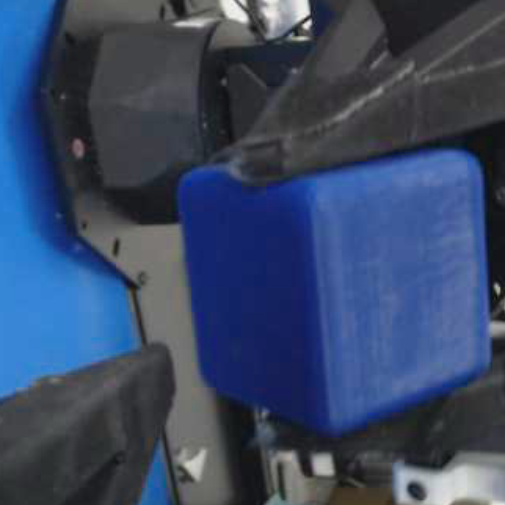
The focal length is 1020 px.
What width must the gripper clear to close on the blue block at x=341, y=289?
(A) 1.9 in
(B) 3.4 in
A
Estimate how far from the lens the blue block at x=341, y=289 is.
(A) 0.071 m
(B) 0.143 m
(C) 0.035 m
B
